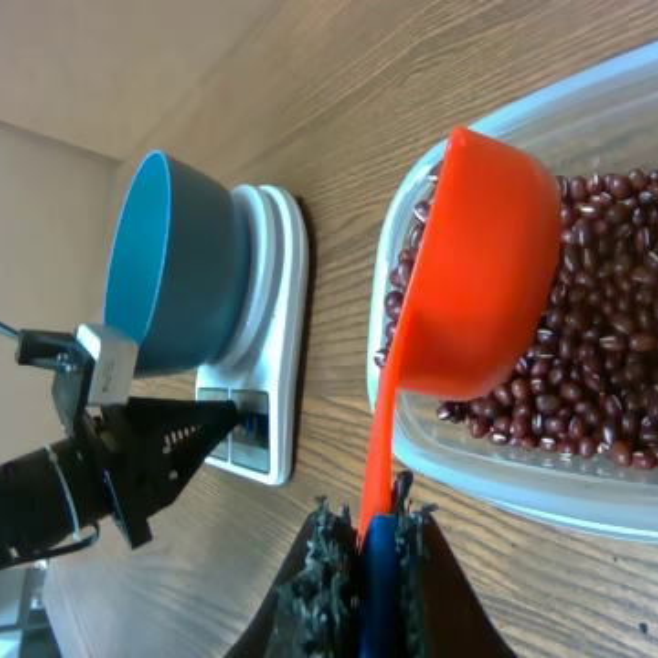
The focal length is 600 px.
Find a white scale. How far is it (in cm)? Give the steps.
Position in the image: (251, 375)
Opposite edges: (239, 474), (264, 187)
Size in pixels = √((264 − 239)² + (474 − 187)²) = 288 px
Actual size ≈ 21.0 cm
Depth = focal length × actual size / size in pixels = 600 × 21.0 / 288 = 43.8 cm
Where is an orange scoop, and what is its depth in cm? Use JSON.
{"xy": [487, 264], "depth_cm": 13.1}
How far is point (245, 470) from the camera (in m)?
0.425
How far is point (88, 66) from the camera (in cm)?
76.0
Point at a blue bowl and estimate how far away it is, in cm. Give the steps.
Position in the image: (178, 280)
Opposite edges: (154, 373), (202, 173)
Size in pixels = √((202 − 154)² + (373 − 173)²) = 206 px
Actual size ≈ 13.6 cm
Depth = focal length × actual size / size in pixels = 600 × 13.6 / 206 = 39.6 cm
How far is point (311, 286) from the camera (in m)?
0.422
